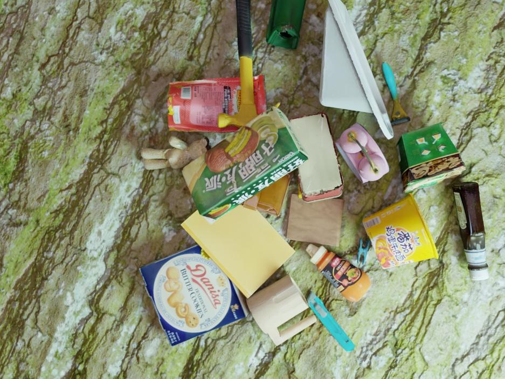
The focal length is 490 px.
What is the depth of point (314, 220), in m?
1.036
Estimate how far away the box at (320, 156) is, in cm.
99.1
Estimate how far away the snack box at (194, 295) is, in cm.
105.4
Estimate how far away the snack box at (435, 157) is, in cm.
98.8
